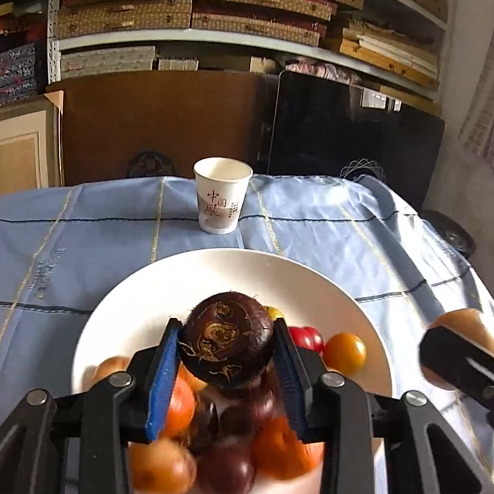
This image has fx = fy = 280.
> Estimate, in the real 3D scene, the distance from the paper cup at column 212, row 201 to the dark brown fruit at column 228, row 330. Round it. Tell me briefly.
Somewhere around 25 cm.
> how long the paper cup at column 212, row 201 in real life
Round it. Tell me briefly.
My estimate is 10 cm.
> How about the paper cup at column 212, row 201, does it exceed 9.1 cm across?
No
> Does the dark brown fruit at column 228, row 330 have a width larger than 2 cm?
Yes
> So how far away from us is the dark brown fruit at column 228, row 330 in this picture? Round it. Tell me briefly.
I'd estimate 11 cm.
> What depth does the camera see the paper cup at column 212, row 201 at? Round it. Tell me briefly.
About 34 cm.
